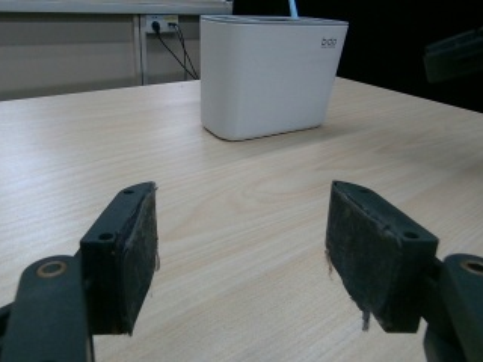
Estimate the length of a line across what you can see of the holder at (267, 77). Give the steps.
Actual size ≈ 14.2 cm
Opposite edges: (203, 77), (334, 77)
Apparent size = 334 − 203 = 131 px
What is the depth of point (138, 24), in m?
1.53
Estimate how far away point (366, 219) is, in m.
0.08
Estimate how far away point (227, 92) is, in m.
0.31
